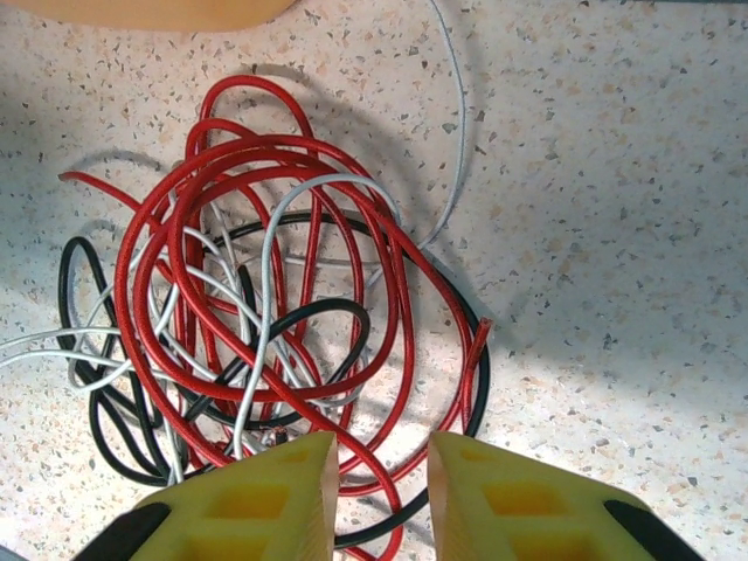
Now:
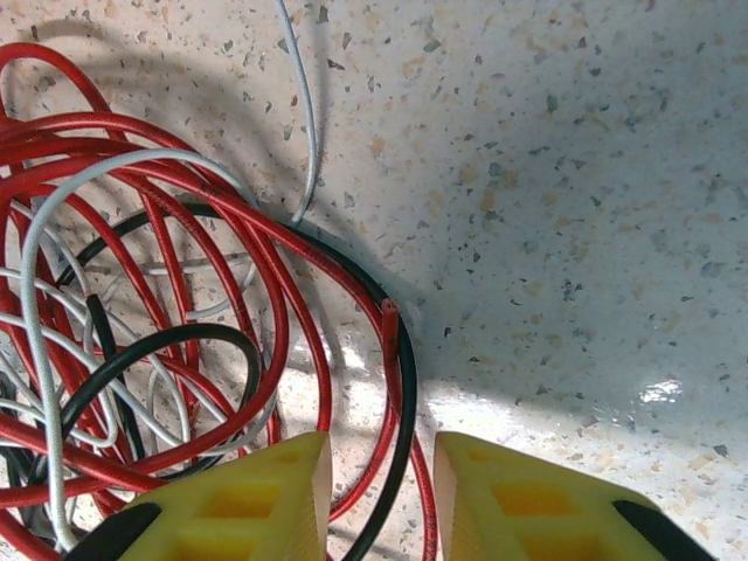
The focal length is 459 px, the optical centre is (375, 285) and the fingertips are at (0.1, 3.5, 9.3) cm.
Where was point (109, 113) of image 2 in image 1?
[313, 139]
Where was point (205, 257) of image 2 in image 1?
[335, 259]
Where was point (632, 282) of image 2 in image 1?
[653, 345]
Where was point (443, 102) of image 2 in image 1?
[550, 194]
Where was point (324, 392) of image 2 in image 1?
[406, 381]
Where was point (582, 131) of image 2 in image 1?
[640, 236]
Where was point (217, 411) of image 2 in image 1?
[311, 380]
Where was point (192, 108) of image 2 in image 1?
[361, 150]
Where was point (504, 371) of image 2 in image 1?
[547, 392]
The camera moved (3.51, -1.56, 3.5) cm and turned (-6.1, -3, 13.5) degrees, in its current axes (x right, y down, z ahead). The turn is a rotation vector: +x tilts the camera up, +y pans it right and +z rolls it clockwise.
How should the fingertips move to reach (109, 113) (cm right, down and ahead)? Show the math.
Match in image 1: (313, 139)
Lens distortion: small
Without the rotation = (313, 139) rotated by (6.1, 3, -13.5) degrees = (296, 102)
Disparity in x = 296 - 109 = 187 px
Pixels from centre = 296 - 375 = -79 px
Depth = (focal length * move right - pixels from centre * move ahead) / disparity = (459 * 3.51 - (-79) * 3.5) / 187 = (1611.09 - (-276.5)) / 187 = 1887.59 / 187 = 10.1 cm
Right of the camera = (x - centre x) * depth / focal length = (109 - 375) * 10.1 / 459 = -5.9 cm
Down from the camera = (y - centre y) * depth / focal length = (113 - 285) * 10.1 / 459 = -3.8 cm
From the fingertips = (right, down, depth) - fingertips = (-5.9, -3.8, 10.1) - (0.1, 3.5, 9.3) = (-6.0, -7.3, 0.8) cm
Is that point where the fingertips would close? no
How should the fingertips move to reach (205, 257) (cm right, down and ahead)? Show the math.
Match in image 1: (335, 259)
Lens distortion: small
Without the rotation = (335, 259) rotated by (6.1, 3, -13.5) degrees = (348, 217)
Disparity in x = 348 - 205 = 143 px
Pixels from centre = 348 - 375 = -27 px
Depth = (focal length * move right - pixels from centre * move ahead) / disparity = (459 * 3.51 - (-27) * 3.5) / 143 = (1611.09 - (-94.5)) / 143 = 1705.59 / 143 = 11.9 cm
Right of the camera = (x - centre x) * depth / focal length = (205 - 375) * 11.9 / 459 = -4.4 cm
Down from the camera = (y - centre y) * depth / focal length = (257 - 285) * 11.9 / 459 = -0.7 cm
From the fingertips = (right, down, depth) - fingertips = (-4.4, -0.7, 11.9) - (0.1, 3.5, 9.3) = (-4.5, -4.2, 2.6) cm
Is that point where the fingertips would close? no
